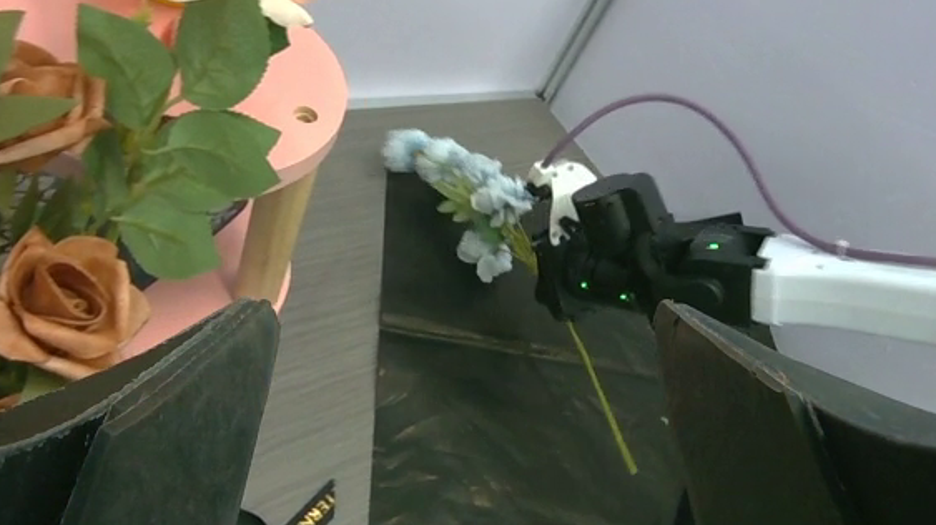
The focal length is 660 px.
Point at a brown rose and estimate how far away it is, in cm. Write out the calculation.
Pixel: (65, 308)
Opposite edges: (46, 369), (91, 235)
Span in the image = sqrt((91 - 46)^2 + (369 - 235)^2) = 141 px
Real span: about 4.6 cm
Depth = focal length * real span / span in the image = 660 * 4.6 / 141 = 21.5 cm
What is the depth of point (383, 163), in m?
0.882
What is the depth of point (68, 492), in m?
0.073
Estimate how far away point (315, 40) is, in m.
0.388
